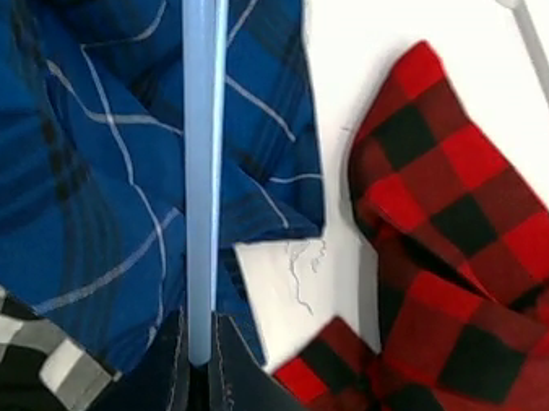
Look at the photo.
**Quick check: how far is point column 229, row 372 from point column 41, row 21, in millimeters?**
180 millimeters

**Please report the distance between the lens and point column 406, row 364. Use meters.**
0.390 meters

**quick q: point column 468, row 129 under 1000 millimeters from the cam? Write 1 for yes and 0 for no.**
1

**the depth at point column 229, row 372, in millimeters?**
101 millimeters

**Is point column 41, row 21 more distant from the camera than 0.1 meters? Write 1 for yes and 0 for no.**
1

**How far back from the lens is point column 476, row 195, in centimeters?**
46.6 centimeters

